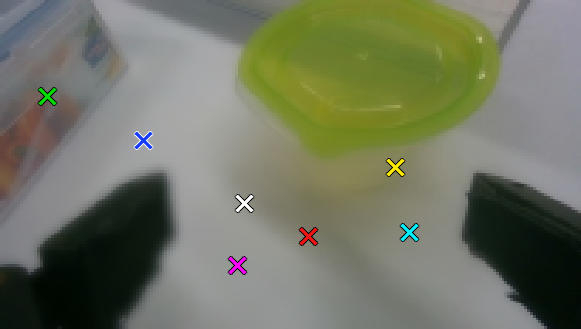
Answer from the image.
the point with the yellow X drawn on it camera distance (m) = 0.168
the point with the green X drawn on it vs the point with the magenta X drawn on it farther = point with the green X drawn on it
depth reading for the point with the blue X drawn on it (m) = 0.199
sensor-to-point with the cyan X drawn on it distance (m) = 0.148
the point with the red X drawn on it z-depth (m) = 0.152
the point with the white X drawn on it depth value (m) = 0.166
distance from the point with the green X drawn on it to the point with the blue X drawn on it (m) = 0.060
